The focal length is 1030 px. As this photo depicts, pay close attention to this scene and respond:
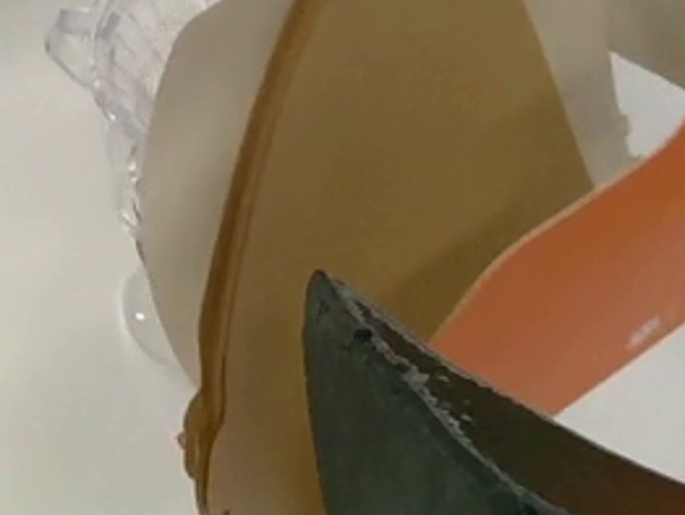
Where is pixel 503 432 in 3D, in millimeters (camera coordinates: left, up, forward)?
(-14, -16, 98)

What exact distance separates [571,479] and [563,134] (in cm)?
14.5

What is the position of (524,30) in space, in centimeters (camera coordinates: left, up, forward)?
(-3.5, 4.5, 20.7)

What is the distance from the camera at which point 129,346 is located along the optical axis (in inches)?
20.54

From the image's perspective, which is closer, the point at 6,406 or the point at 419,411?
the point at 419,411

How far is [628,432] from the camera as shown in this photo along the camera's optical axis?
0.543 meters

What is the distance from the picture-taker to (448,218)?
20.9cm

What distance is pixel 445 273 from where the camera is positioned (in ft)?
0.699

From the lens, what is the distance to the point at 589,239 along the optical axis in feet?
0.569

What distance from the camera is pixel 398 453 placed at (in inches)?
4.08

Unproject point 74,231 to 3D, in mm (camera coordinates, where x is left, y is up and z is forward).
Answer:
(146, 14, 547)

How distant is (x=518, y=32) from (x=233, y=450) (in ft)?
0.319

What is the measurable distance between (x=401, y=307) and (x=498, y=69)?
0.050 m

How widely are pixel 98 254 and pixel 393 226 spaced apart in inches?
14.57

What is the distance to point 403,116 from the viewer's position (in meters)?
0.194

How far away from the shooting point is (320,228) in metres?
0.189

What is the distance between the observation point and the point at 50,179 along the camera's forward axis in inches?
22.06

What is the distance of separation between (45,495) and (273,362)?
0.328m
